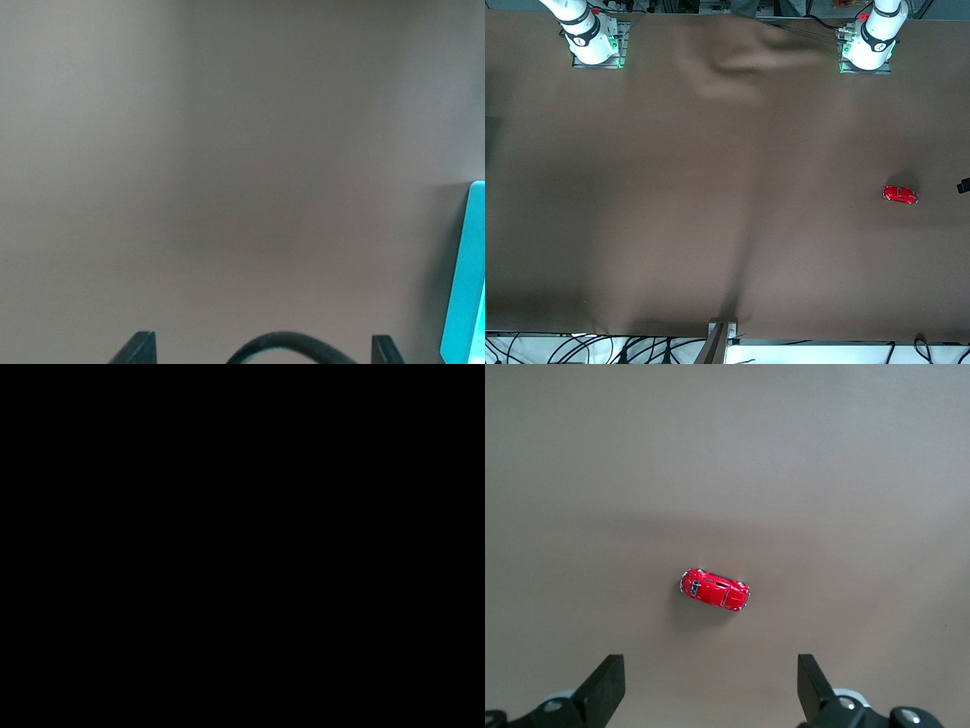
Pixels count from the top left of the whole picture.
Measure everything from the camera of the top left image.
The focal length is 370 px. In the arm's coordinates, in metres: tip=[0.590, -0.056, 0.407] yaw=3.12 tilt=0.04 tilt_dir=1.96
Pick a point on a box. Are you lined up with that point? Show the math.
Box: at (468, 274)
Where the gripper would land: (266, 341)
Offset right in the image ≈ 0.258 m
Offset up in the image ≈ -0.081 m, ignoring height (the point only appears above the landing spot because of the viewpoint)
Image right, in the arm's axes = (cos(yaw), sin(yaw)) = (cos(3.12), sin(3.12)) = (-1.000, 0.022)
Image up, in the arm's axes = (-sin(yaw), cos(yaw)) = (-0.022, -1.000)
Move = offset right × image right + offset up × image up = 0.258 × (-1.000, 0.022) + (-0.081) × (-0.022, -1.000) = (-0.256, 0.087) m
Goal = tip + move = (0.590, -0.056) + (-0.256, 0.087) = (0.334, 0.031) m
Distance to move = √((-0.256)² + 0.087²) = 0.270 m
Lined up (within 0.02 m)? 0.270 ≥ 0.02, so no
